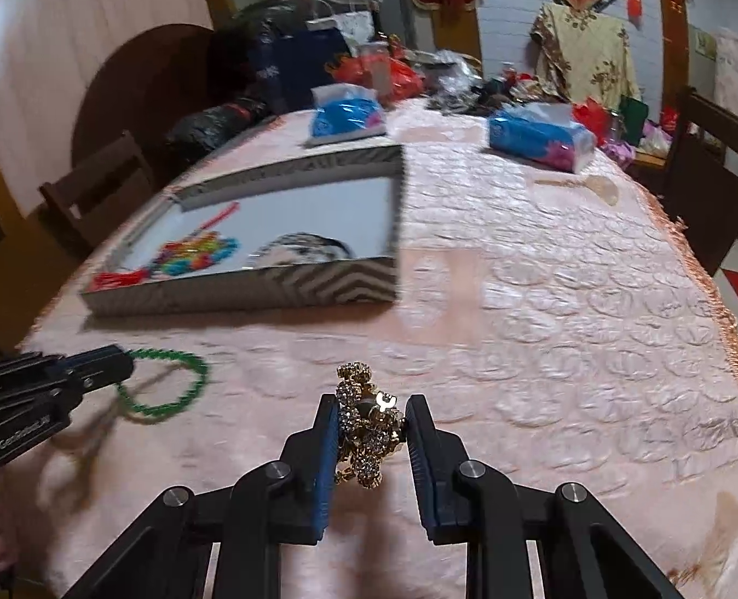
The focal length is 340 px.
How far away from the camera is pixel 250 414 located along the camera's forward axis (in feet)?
0.569

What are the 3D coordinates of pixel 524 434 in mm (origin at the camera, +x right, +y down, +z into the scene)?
(75, 64, 141)

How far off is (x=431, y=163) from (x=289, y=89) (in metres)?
0.691

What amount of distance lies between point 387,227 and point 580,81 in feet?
9.453

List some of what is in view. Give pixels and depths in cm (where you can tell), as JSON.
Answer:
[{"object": "gold rhinestone watch", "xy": [368, 435], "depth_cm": 10.9}, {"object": "bracelet", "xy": [171, 385]}]

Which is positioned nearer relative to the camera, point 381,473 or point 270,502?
point 270,502

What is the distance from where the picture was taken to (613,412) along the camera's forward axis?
136 millimetres

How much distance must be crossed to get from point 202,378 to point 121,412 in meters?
0.075

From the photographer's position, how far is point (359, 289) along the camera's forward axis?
21.4cm

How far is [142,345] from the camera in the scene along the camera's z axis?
0.232 m

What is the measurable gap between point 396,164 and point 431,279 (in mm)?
197

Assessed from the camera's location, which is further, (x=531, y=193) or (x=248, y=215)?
(x=248, y=215)

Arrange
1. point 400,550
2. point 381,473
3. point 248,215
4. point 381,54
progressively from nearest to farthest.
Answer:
1. point 400,550
2. point 381,473
3. point 248,215
4. point 381,54

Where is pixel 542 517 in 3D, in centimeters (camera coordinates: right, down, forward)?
(4.1, 5.0, 5.8)

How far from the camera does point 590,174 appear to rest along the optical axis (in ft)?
1.101

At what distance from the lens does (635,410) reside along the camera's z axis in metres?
0.133

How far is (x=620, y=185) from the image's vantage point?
0.998 feet

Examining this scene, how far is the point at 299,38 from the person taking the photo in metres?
0.719
